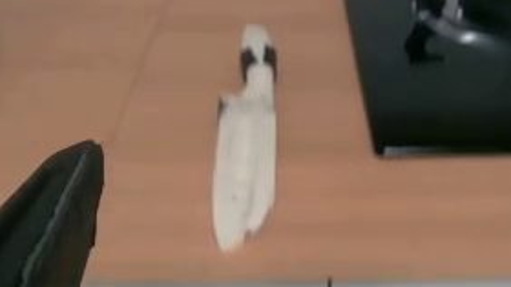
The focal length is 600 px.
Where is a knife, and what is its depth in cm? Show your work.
Pixel: (241, 169)
Edges: (216, 137), (276, 138)
Size in pixels = √((276 - 216)² + (138 - 137)²) = 60 px
Physical size ≈ 4.0 cm
Distance = focal length · physical size / size in pixels = 600 · 4.0 / 60 = 40.0 cm
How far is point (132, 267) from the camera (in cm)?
35.7
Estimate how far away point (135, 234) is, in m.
0.357
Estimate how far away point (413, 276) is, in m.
0.348
